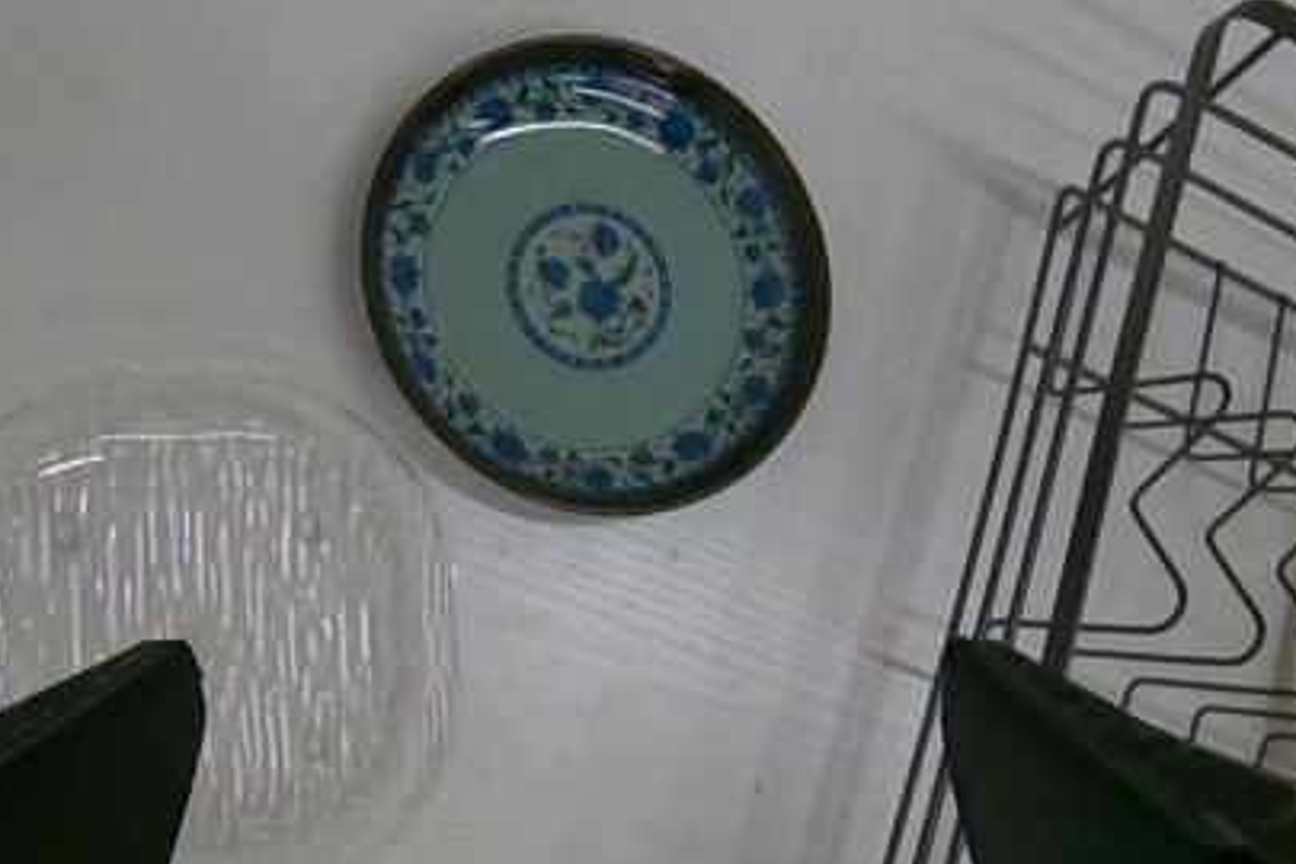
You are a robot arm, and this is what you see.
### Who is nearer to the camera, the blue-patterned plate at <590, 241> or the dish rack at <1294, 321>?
the blue-patterned plate

